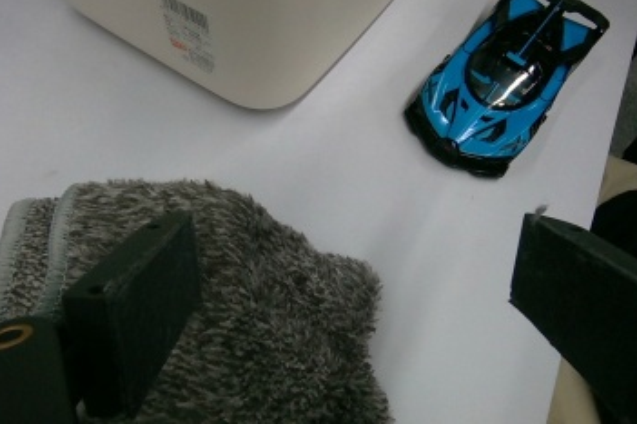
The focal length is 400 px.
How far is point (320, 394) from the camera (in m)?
0.123
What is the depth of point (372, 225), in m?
0.202
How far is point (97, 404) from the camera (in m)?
0.064
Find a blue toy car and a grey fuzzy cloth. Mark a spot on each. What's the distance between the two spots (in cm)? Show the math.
Blue toy car: at (474, 113), depth ≈ 21.7 cm
Grey fuzzy cloth: at (269, 361), depth ≈ 11.5 cm
Offset in the image plane ≈ 13.9 cm
Depth offset = 21.7 - 11.5 = 10.2 cm
Distance = √(offset in the image plane² + depth offset²) = √(13.9² + 10.2²) = 17.2 cm
